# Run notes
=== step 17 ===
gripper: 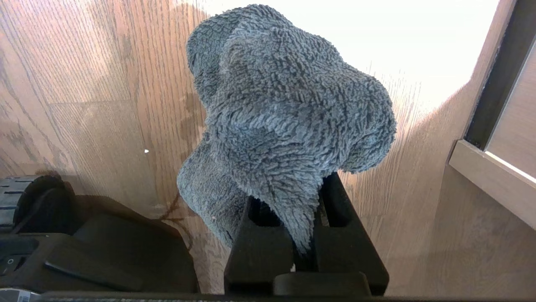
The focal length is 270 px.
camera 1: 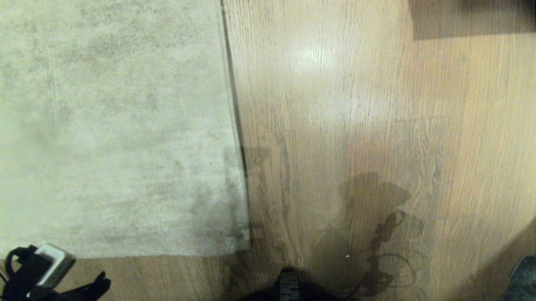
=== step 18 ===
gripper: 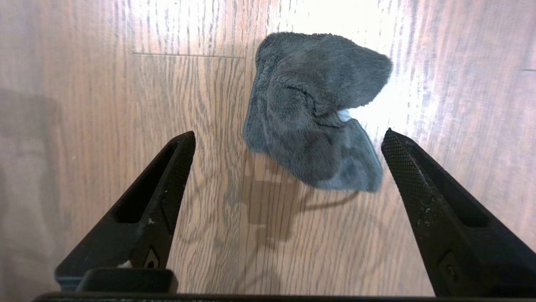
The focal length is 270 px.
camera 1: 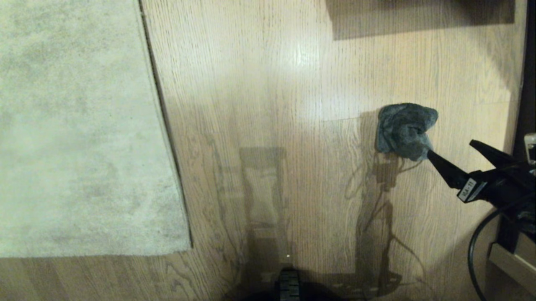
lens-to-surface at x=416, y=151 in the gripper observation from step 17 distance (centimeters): 53.9
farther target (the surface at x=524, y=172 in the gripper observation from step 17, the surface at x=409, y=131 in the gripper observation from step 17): surface at x=409, y=131 in the gripper observation from step 17
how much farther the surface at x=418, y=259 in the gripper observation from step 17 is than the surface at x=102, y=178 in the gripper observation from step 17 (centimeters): 21.4
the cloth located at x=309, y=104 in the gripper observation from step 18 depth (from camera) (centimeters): 22.2
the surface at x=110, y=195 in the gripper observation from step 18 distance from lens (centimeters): 33.9
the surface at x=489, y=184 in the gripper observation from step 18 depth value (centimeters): 27.1
